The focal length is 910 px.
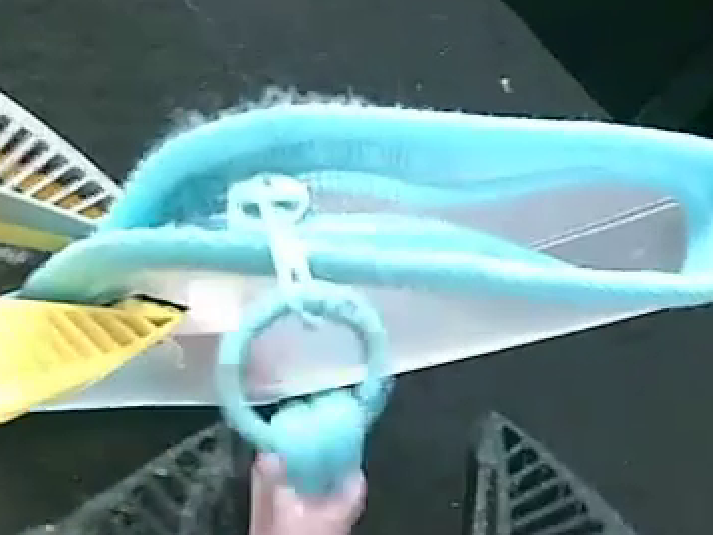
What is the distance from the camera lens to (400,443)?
1.129 feet

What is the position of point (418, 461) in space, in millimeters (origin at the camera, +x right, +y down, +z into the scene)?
(24, 73, 343)

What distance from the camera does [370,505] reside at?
0.328 meters

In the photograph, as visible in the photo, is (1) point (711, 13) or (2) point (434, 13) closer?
(2) point (434, 13)

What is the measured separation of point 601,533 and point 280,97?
33.1 cm

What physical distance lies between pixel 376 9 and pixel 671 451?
0.254m

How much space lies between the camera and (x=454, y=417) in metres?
0.358

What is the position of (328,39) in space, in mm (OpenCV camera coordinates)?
(-14, -110, 442)

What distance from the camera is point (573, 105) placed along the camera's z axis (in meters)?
0.484

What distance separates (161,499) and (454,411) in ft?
0.847

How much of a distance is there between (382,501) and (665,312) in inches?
7.04

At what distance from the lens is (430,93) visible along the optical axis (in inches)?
17.67

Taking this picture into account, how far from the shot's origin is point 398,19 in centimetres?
46.8

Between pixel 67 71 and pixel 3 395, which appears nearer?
pixel 3 395

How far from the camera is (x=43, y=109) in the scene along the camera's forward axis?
1.182ft

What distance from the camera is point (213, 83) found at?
0.402 m

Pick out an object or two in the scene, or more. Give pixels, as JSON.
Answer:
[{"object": "light blue ring", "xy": [298, 352]}]
